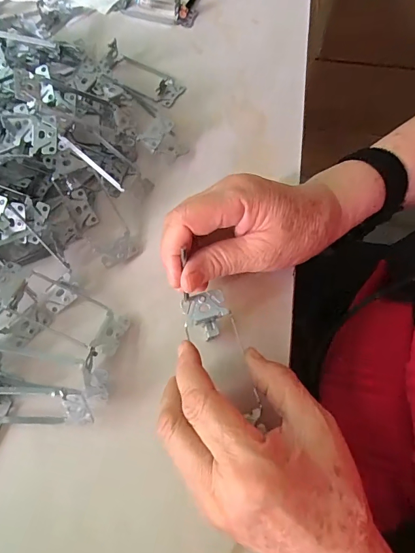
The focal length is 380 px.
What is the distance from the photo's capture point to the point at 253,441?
0.690 feet

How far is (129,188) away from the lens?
321mm

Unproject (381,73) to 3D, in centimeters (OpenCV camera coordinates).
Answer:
(37.7, -44.1, 82.0)

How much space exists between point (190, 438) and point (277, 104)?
315 millimetres

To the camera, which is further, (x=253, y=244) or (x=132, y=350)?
(x=132, y=350)

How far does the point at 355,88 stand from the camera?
86.0cm

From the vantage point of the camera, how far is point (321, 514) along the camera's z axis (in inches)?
8.19

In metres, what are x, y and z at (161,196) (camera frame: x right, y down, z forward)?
(-0.043, -0.074, 0.345)

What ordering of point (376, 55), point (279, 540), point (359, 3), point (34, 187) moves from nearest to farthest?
point (279, 540) → point (34, 187) → point (359, 3) → point (376, 55)

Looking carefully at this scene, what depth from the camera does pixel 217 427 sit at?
214mm

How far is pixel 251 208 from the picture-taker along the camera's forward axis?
0.252 m

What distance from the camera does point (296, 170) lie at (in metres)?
0.353

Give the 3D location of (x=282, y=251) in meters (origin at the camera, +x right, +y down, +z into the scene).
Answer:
(0.051, -0.018, 0.264)

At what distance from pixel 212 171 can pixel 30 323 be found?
209mm

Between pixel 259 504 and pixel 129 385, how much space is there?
0.125 metres

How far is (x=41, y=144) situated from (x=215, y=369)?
221mm

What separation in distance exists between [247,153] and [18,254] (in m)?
0.226

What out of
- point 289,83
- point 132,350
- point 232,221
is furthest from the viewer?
point 289,83

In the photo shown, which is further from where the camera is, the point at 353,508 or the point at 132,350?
the point at 132,350

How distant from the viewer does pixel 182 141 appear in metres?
0.359

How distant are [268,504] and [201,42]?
43.1cm

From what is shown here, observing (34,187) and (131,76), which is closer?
(34,187)

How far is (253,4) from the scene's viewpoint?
42.8 cm
